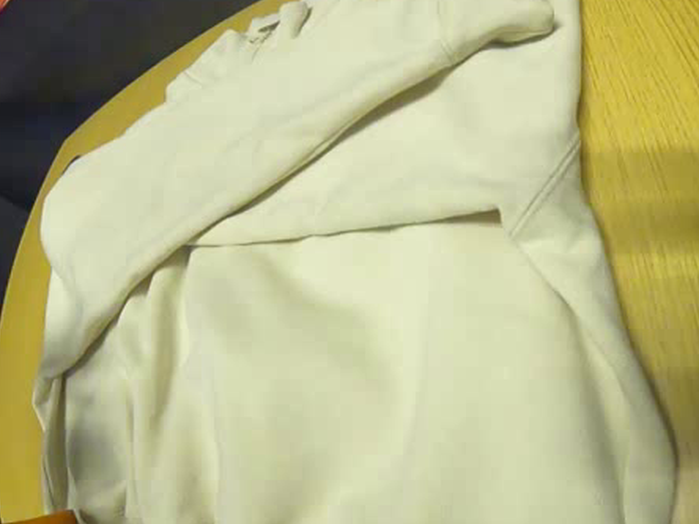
From the camera's point of view, is the surface at (258,233) more than 50 cm away?
Answer: no
What depth does the camera see the surface at (378,408) at, in cm?
Answer: 19.5 cm
For the surface at (597,453) and the surface at (414,29), whose distance to the camera is larger?
Answer: the surface at (414,29)
Can you tell how far the surface at (622,104) is from the camera, in cm?
Answer: 20.3 cm
